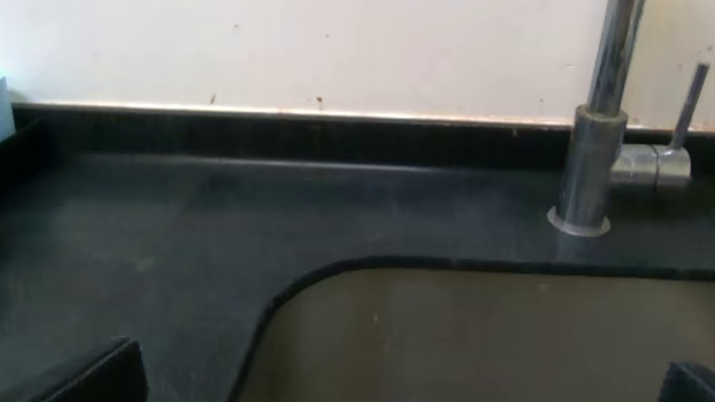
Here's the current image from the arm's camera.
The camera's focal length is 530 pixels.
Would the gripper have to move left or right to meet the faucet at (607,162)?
right

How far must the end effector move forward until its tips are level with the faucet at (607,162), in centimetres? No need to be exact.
about 28 centimetres

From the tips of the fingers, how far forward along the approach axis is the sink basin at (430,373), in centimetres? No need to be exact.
about 21 centimetres

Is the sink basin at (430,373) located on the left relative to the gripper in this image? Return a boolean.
false

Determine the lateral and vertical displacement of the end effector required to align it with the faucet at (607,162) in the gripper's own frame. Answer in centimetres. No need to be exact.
14 centimetres right, 8 centimetres down

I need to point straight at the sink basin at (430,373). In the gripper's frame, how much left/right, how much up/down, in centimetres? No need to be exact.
2 centimetres right, 23 centimetres down

